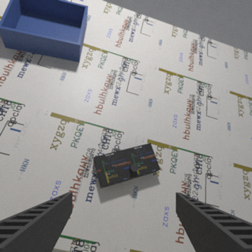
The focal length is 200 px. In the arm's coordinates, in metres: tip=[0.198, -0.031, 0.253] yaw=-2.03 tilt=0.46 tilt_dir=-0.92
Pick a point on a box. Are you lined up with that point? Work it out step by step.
Box: pixel (121, 163)
Going straight down, the gripper lands at: (94, 212)
Offset right in the image ≈ 0.050 m
Offset up in the image ≈ 0.095 m
Image right, in the arm's axes = (cos(yaw), sin(yaw)) = (cos(-2.03), sin(-2.03)) = (-0.443, -0.896)
Image up, in the arm's axes = (-sin(yaw), cos(yaw)) = (0.896, -0.443)
Move = offset right × image right + offset up × image up = 0.050 × (-0.443, -0.896) + 0.095 × (0.896, -0.443) = (0.063, -0.087) m
Goal = tip + move = (0.198, -0.031) + (0.063, -0.087) = (0.261, -0.118) m
Length of the move = √(0.063² + (-0.087)²) = 0.107 m
Lined up (within 0.02 m)? 0.107 ≥ 0.02, so no
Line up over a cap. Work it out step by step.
Cap: pixel (133, 168)
Going straight down, the gripper lands at: (94, 212)
Offset right in the image ≈ 0.072 m
Offset up in the image ≈ 0.082 m
Image right, in the arm's axes = (cos(yaw), sin(yaw)) = (cos(-2.03), sin(-2.03)) = (-0.443, -0.896)
Image up, in the arm's axes = (-sin(yaw), cos(yaw)) = (0.896, -0.443)
Move = offset right × image right + offset up × image up = 0.072 × (-0.443, -0.896) + 0.082 × (0.896, -0.443) = (0.042, -0.101) m
Goal = tip + move = (0.198, -0.031) + (0.042, -0.101) = (0.240, -0.132) m
Length of the move = √(0.042² + (-0.101)²) = 0.109 m
Lined up before the move (within 0.02 m)? 0.109 ≥ 0.02, so no
